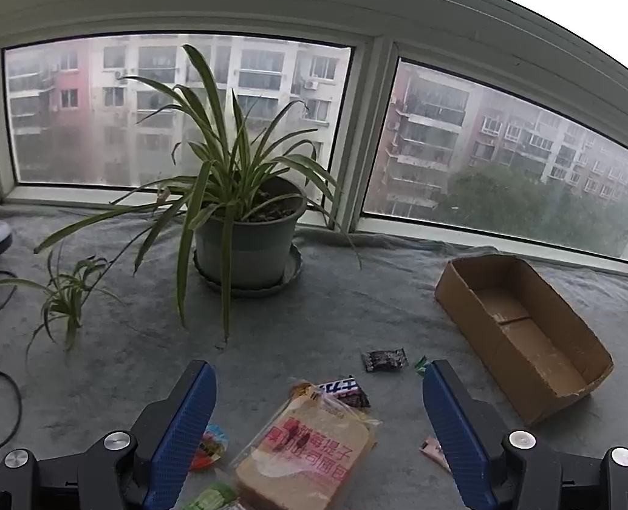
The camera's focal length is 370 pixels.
Question: Does the bread pack at 305,462 appear closer to the camera than pixel 46,258 in this picture?
Answer: yes

Question: Verify: pixel 147,448 has smaller depth from the camera than pixel 351,234.
Answer: yes

Question: Distance of pixel 619,280 relative to the bread pack at 305,462?
Answer: It comes to 35.5 inches.

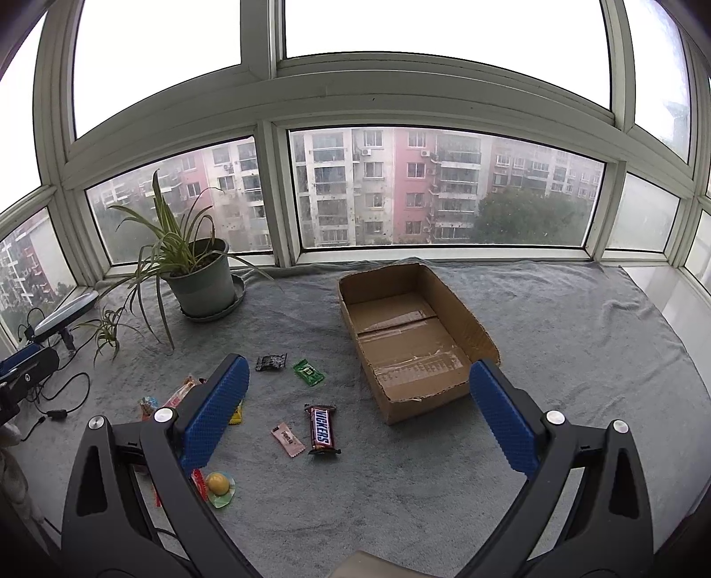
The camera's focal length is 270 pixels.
Question: Does pixel 264,386 appear closer to the camera than pixel 431,216 in this picture?
Answer: yes

Question: Verify: the cardboard box at 417,405 has smaller depth from the camera than the cloth at 555,355.
Answer: yes

Question: Distance of the cardboard box at 417,405 relative to the cloth at 555,355?
Answer: It comes to 11.3 inches.

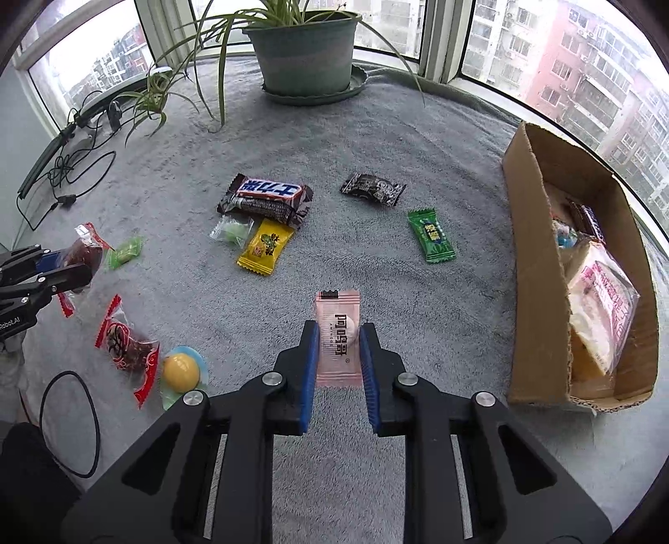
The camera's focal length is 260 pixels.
Question: Does the chocolate bar at 266,197 appear closer to the camera than the pink candy packet at 338,335 in this picture?
Answer: no

Question: Verify: the potted plant at 310,50 has smaller depth from the camera than the green candy at 431,237.
Answer: no

Question: Distance of pixel 185,113 relative to the potted plant at 310,50?
Answer: It comes to 9.3 inches.

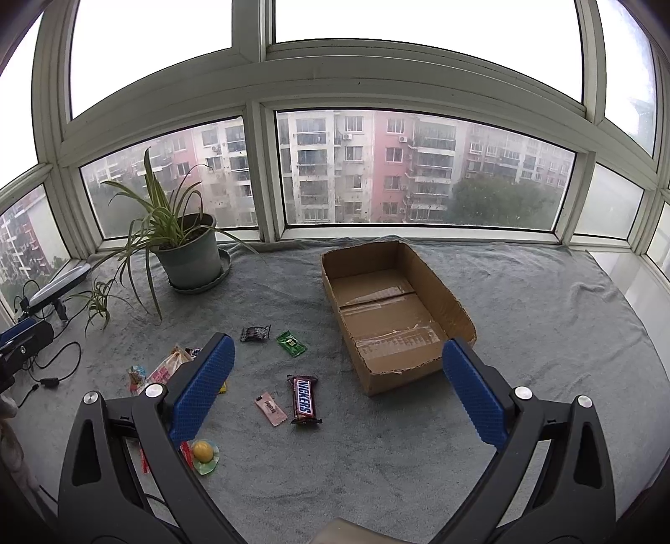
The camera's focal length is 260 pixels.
Question: Does pixel 431,447 appear closer to the camera than pixel 243,52 in this picture?
Answer: yes

Question: Distance of pixel 431,447 relative to the cardboard box at 393,310?
Answer: It comes to 9.4 inches.

